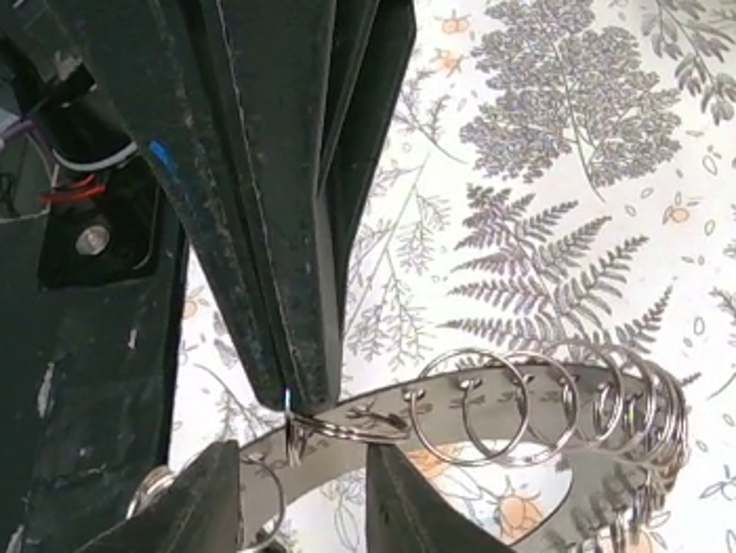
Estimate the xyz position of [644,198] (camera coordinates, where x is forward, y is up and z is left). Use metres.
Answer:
(0.400, 0.035, -0.128)

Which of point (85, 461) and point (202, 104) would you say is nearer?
point (202, 104)

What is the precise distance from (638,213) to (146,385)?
0.249 metres

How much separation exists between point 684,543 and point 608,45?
0.268m

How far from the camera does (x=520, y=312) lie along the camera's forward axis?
379 millimetres

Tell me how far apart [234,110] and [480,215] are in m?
0.308

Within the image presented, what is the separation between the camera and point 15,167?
0.511 metres

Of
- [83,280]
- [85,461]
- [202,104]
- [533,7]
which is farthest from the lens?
[533,7]

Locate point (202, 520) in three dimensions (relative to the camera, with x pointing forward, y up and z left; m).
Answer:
(0.101, -0.031, 0.021)

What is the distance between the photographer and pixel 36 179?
49.9 cm

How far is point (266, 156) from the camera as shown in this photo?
117 mm

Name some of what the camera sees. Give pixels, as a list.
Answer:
- band [520,377]

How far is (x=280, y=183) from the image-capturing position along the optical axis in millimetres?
119

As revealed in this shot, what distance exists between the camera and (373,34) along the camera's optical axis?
0.523 ft

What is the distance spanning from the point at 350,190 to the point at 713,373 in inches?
9.68

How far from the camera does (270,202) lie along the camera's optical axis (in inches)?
4.75

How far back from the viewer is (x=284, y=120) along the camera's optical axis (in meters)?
0.115

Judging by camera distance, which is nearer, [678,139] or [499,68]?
[678,139]
